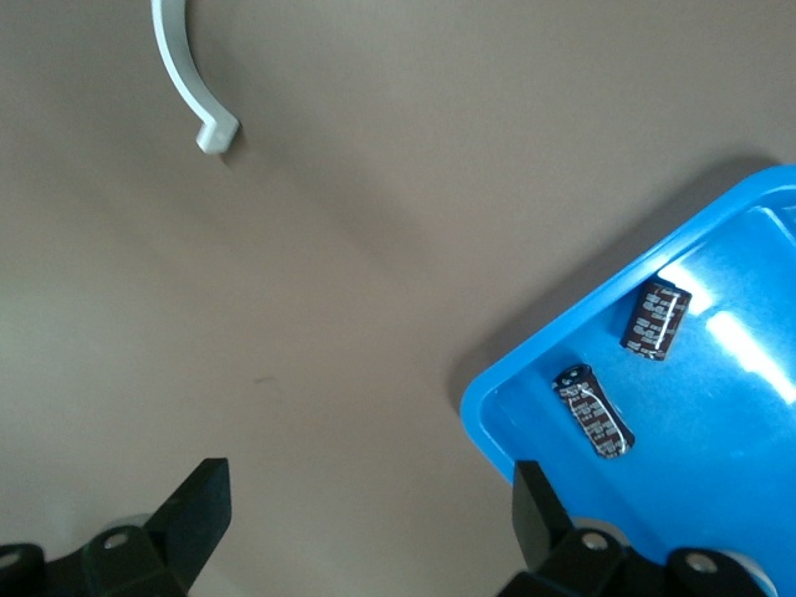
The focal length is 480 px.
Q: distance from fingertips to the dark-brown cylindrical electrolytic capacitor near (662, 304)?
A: Around 8.8 inches to the dark-brown cylindrical electrolytic capacitor near (662, 304).
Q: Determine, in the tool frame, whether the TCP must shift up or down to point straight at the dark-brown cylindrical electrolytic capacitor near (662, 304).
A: To aim directly at the dark-brown cylindrical electrolytic capacitor near (662, 304), the end effector must shift, in its own frame, up.
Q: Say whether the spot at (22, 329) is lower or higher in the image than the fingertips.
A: The spot at (22, 329) is higher in the image.
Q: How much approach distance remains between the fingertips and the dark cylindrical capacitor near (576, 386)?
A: 6.0 inches.
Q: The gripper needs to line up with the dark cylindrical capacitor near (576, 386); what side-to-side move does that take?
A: About 4.9 inches to the right, I think.
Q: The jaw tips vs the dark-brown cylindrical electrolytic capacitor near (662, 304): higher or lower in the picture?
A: The jaw tips are lower in the picture.
